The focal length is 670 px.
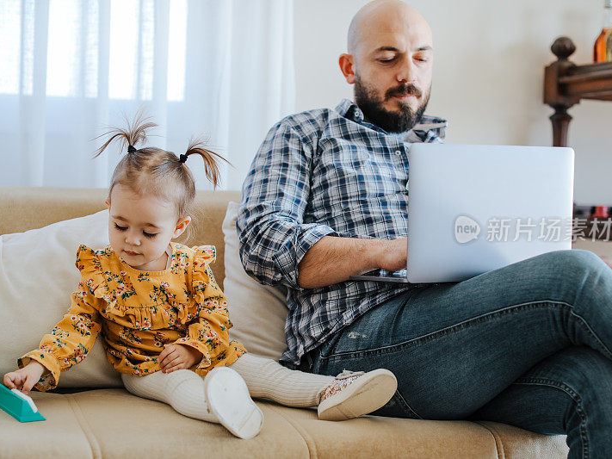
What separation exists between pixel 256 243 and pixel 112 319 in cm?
31

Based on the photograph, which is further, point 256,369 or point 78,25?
point 78,25

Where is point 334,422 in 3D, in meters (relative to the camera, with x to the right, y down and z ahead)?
(0.05, 0.32, 1.10)

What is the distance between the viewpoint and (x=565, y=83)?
2381 mm

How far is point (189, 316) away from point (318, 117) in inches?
22.3

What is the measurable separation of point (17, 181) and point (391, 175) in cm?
105

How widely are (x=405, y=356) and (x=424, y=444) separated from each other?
0.50ft

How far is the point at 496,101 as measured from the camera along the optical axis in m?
2.42

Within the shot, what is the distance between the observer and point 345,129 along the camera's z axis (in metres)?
1.54

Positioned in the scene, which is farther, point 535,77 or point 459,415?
point 535,77

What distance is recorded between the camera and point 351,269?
1276 millimetres

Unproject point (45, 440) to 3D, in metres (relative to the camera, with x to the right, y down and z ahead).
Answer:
(-0.37, 0.30, 0.95)

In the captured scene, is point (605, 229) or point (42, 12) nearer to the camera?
point (42, 12)

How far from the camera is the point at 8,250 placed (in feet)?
4.40

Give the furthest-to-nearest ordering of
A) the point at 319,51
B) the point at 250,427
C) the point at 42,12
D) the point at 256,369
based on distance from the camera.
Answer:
the point at 319,51 > the point at 42,12 > the point at 256,369 > the point at 250,427

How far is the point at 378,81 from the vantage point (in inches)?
63.9

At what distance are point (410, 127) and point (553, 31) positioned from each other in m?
1.16

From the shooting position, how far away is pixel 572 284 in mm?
1019

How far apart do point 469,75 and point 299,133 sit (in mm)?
1089

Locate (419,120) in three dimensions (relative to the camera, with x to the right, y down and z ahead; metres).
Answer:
(0.28, -0.27, 1.67)

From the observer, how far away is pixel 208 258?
52.9 inches

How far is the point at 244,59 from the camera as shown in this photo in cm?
203

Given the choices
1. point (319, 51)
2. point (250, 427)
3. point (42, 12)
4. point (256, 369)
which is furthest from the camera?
point (319, 51)
